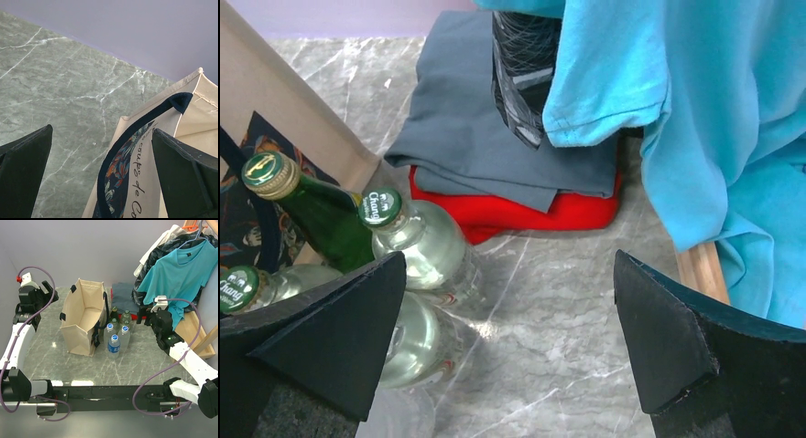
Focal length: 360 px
How far away from the viewer does the green bottle at [316, 215] sit, in cm? Return JSON. -> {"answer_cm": 25}
Where does the green bottle at [316, 215] sit, left or right, with respect to the gripper? Return JSON. -> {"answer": "left"}
